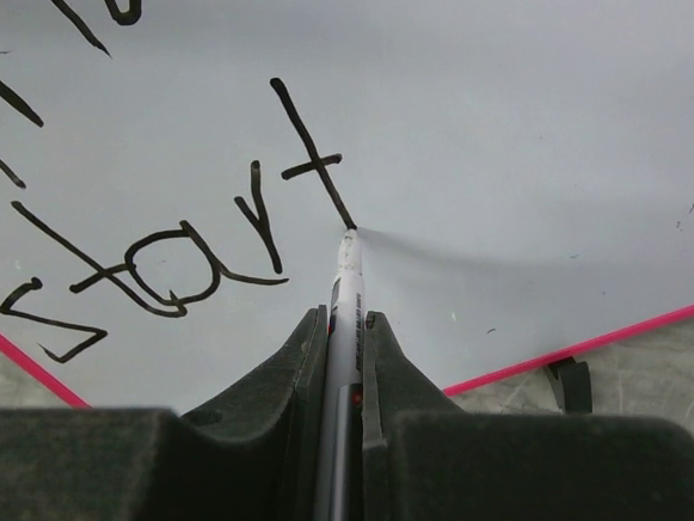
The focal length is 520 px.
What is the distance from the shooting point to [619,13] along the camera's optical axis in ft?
0.484

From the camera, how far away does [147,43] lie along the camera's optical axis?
145 millimetres

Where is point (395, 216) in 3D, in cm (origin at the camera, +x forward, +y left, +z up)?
(18.8, -1.8, 1.6)

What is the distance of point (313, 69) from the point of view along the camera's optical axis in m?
0.153

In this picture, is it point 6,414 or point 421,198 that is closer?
point 6,414

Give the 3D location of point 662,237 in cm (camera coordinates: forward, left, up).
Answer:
(20.2, -12.7, 0.9)

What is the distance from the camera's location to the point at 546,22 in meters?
0.148

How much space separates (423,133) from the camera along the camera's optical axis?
6.60 inches

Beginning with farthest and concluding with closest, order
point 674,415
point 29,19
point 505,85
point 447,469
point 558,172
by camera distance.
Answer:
1. point 674,415
2. point 558,172
3. point 505,85
4. point 29,19
5. point 447,469

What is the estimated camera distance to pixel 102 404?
23.7 centimetres

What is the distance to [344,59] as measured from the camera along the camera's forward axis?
0.151 meters

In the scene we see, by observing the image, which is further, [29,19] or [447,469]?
[29,19]

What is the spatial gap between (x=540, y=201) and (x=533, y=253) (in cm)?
2.5

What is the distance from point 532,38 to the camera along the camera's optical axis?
0.151 meters

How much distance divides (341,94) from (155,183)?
0.068 m

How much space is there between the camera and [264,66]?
0.151 metres

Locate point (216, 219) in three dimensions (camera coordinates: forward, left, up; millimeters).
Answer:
(184, 46, 15)

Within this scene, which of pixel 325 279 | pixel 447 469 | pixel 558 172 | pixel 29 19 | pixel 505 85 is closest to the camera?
pixel 447 469

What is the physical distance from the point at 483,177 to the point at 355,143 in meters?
0.047

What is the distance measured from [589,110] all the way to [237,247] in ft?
0.430

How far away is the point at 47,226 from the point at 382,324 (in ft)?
0.413

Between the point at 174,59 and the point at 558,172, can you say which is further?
the point at 558,172

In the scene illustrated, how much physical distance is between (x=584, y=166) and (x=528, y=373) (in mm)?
127
